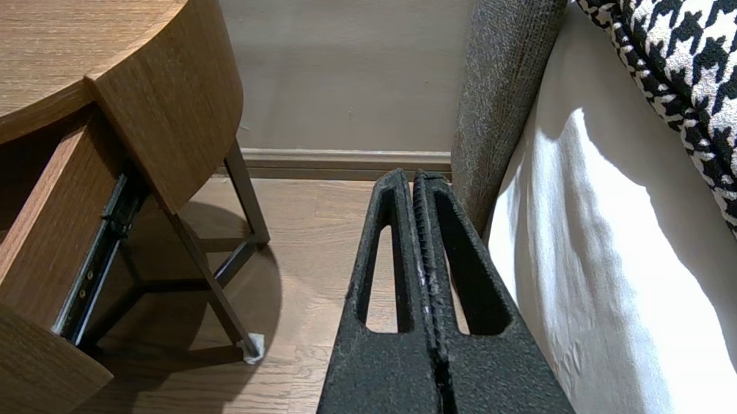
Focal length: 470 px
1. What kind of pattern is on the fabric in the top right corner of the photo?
It has a black and white houndstooth pattern.
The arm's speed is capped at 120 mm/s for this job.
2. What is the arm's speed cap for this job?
120 mm/s
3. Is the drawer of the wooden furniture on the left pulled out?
Yes, it is pulled out.
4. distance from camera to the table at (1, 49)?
Looks like 0.340 m.
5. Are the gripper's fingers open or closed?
They are closed.
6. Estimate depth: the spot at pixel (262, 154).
Roughly 1.153 m.
